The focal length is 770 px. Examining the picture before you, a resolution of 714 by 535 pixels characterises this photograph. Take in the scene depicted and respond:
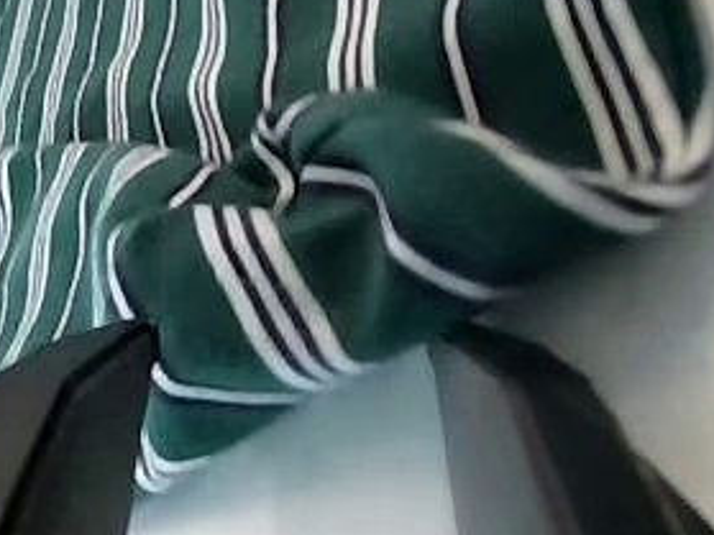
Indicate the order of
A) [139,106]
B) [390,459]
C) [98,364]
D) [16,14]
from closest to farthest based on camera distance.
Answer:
[98,364], [390,459], [139,106], [16,14]

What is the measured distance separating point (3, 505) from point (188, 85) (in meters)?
0.12

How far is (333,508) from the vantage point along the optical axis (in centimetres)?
11.2

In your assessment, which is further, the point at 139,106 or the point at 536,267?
the point at 139,106

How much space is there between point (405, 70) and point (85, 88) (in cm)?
12.0

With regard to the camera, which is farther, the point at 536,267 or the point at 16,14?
the point at 16,14

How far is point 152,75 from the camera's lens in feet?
0.57

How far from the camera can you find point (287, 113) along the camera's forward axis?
12.2 centimetres

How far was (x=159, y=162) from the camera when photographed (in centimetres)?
14.0

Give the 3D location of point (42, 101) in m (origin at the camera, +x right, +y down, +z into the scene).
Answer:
(-0.093, -0.049, 0.219)

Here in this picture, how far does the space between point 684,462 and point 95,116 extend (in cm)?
15.4

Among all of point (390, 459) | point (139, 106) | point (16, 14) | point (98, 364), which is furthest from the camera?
point (16, 14)

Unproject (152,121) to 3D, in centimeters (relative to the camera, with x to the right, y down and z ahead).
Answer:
(-4.5, -3.2, 16.6)

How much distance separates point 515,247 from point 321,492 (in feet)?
0.17

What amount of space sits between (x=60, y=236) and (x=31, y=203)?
0.080 ft

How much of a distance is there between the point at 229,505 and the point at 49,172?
0.279ft

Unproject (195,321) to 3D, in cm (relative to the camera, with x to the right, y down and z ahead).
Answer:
(-2.0, 0.7, 9.3)

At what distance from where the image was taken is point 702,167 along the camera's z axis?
0.311 ft

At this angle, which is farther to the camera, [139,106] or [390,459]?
[139,106]

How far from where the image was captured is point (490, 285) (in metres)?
0.09

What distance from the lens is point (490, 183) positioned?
82 millimetres

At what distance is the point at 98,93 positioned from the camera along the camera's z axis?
192 millimetres

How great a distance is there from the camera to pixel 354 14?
12.6cm
